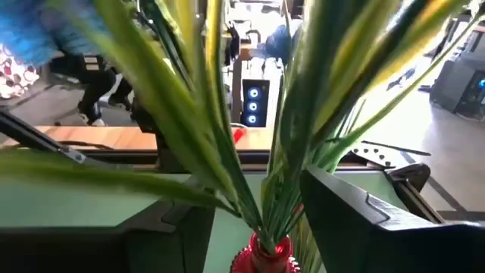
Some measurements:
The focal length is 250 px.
For a straight-on approach to the red vase, shift the end effector one centimetre right and eight centimetres down.
In this image, the depth of the red vase is roughly sixteen centimetres.
